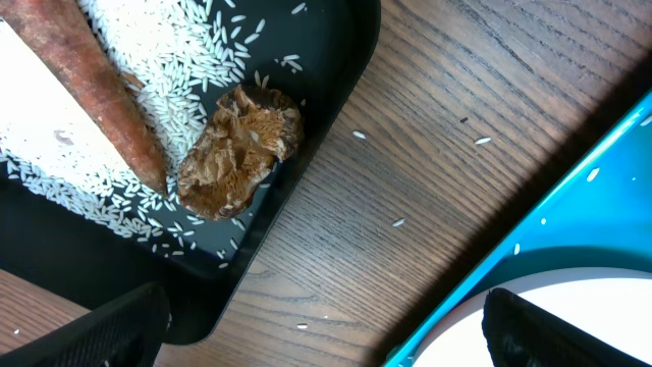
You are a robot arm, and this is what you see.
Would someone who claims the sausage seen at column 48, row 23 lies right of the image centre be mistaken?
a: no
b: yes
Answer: b
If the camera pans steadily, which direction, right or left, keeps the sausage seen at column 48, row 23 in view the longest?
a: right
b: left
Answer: b
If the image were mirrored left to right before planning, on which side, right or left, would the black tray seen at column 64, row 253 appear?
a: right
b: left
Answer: a
